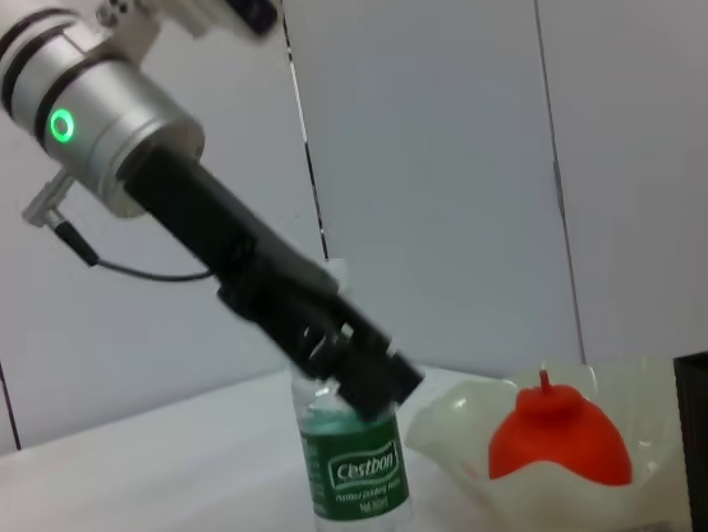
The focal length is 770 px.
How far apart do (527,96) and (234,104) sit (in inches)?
15.92

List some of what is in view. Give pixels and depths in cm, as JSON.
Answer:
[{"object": "bottle", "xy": [354, 477], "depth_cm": 43.8}]

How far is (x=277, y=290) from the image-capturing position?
36.8 cm

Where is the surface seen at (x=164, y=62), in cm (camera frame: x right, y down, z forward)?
(-21.9, -23.5, 90.7)

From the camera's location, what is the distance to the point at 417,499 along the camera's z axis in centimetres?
53.0

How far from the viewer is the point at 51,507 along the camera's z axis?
648 mm

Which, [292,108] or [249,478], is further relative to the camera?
[292,108]

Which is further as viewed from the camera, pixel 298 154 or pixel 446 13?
pixel 298 154

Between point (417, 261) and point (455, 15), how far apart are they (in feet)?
0.867

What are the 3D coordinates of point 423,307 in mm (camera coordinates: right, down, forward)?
(79, 47, 872)

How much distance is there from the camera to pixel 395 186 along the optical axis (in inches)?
34.13

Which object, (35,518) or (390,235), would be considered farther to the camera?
(390,235)

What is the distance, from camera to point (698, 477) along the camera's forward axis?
0.369 metres

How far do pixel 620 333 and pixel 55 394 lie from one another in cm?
59.5

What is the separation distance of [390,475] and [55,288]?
21.44 inches

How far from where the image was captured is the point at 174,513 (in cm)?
58.8

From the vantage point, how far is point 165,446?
0.761 meters

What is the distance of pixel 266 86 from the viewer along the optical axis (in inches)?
38.32
